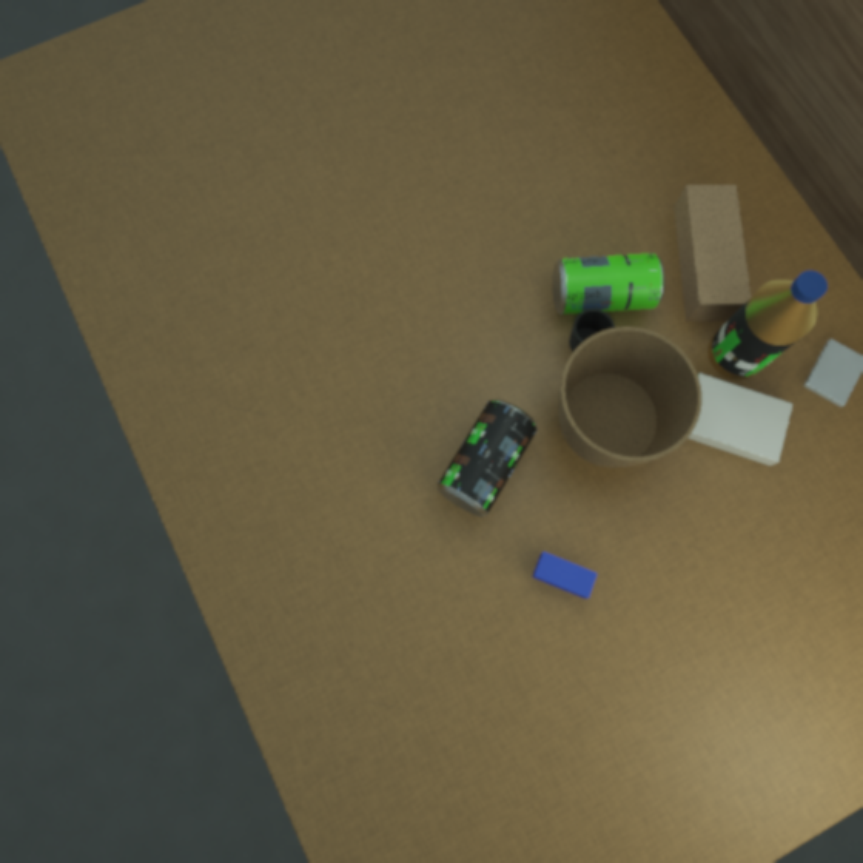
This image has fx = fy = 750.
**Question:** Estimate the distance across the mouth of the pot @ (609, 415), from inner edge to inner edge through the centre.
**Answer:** about 14 centimetres

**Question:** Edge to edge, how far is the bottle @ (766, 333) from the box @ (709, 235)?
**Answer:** about 1 centimetre

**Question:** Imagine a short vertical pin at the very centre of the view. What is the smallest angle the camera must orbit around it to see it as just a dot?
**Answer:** about 15 deg

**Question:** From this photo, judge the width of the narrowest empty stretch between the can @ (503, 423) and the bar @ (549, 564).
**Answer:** about 7 centimetres

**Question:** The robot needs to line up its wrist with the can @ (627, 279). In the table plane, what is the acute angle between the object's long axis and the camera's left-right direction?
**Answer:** about 4 deg

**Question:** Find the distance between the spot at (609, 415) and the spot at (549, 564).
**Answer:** about 20 centimetres

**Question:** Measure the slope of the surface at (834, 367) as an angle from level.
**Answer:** about 0 deg

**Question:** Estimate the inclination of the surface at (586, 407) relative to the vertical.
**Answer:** about 90 deg

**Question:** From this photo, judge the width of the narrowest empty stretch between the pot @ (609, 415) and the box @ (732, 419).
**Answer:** about 2 centimetres

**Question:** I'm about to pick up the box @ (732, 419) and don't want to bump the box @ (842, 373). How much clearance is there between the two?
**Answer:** about 4 centimetres

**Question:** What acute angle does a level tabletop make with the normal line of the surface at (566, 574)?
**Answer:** about 90 deg

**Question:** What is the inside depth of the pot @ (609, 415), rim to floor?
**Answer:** about 10 centimetres

